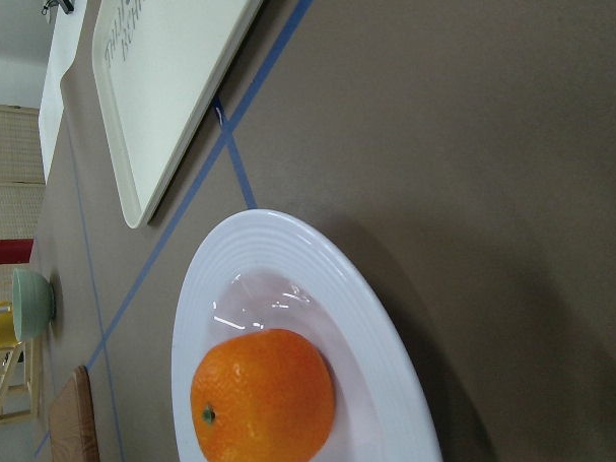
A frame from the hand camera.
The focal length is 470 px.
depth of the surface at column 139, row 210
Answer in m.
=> 0.458 metres
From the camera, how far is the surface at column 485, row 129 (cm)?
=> 17.0 centimetres
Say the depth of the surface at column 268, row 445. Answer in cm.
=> 19.8 centimetres
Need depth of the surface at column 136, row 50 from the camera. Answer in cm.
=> 46.0 centimetres
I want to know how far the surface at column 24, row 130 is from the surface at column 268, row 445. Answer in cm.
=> 246.8 centimetres
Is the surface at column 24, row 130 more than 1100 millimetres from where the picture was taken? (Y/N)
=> Y
